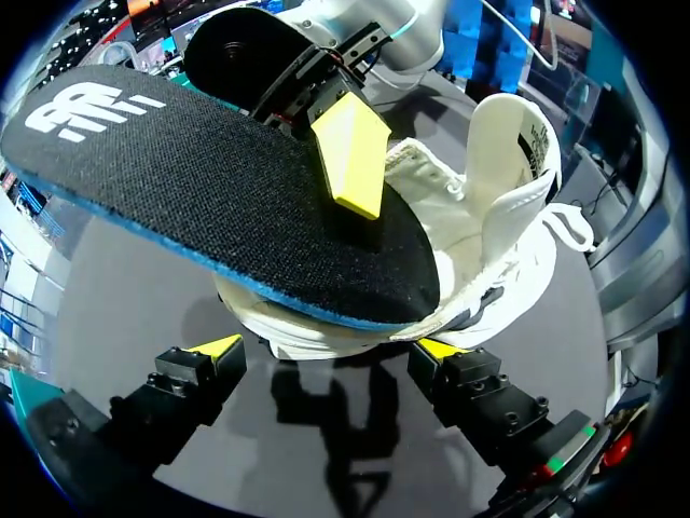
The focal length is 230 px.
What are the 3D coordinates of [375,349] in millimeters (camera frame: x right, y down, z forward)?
(32, 74, 173)

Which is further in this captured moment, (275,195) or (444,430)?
(444,430)

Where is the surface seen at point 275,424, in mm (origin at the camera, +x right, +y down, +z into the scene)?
(-49, 135, 143)

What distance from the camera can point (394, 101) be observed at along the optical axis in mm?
391

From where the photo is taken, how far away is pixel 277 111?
11.5 cm

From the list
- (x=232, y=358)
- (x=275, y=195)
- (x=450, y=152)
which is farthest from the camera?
(x=450, y=152)

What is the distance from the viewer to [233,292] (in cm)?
9.7

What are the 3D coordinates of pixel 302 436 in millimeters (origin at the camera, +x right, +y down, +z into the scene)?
(-27, 142, 138)

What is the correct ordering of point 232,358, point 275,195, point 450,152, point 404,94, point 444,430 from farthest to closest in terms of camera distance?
point 404,94, point 450,152, point 444,430, point 232,358, point 275,195

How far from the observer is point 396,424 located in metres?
0.140

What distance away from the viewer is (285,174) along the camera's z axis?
7.0 centimetres

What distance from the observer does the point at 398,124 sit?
1.105 feet

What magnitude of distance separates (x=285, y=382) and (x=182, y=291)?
0.146 metres

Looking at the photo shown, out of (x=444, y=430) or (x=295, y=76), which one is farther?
(x=444, y=430)

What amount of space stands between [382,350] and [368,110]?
16.6 centimetres

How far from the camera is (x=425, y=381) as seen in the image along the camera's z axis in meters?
0.090

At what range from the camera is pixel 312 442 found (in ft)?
0.443

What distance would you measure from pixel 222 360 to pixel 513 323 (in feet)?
0.790

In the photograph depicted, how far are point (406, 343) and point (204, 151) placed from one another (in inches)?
7.26

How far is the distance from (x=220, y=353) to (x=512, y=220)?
12.9 centimetres

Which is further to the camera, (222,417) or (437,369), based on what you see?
(222,417)

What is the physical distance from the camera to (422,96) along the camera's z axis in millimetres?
417

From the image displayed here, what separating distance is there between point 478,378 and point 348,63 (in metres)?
0.165
